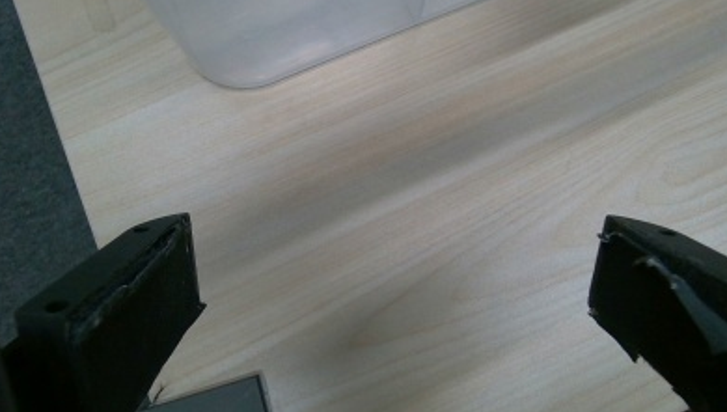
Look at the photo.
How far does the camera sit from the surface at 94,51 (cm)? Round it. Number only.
17
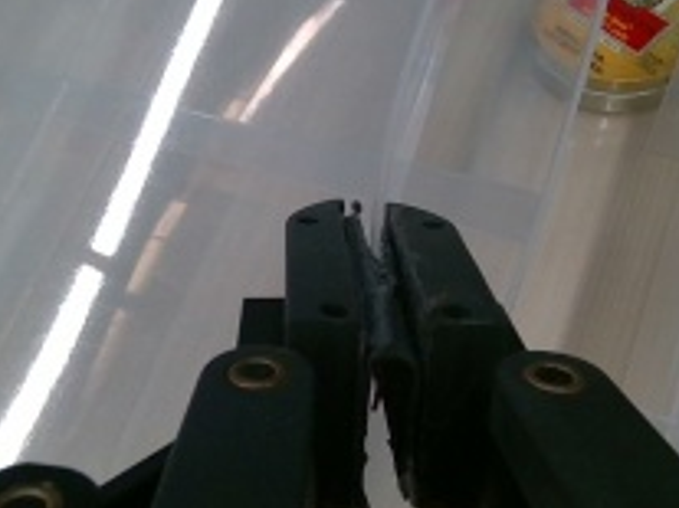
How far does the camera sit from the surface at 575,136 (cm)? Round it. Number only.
30
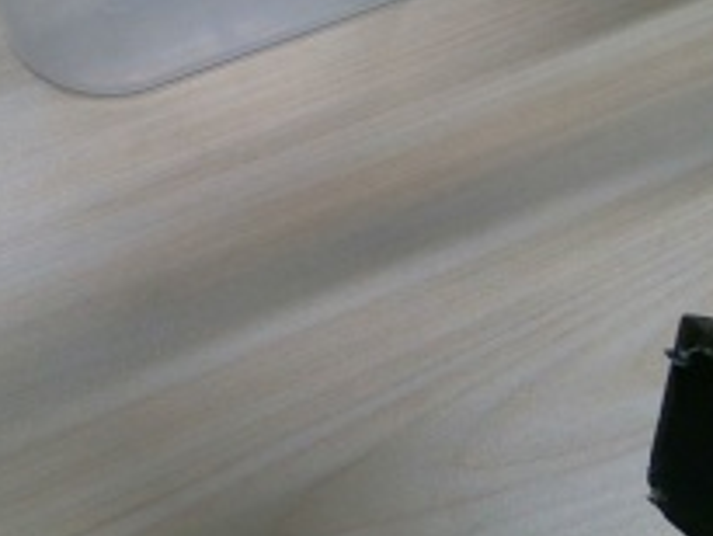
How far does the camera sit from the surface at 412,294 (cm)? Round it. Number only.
17
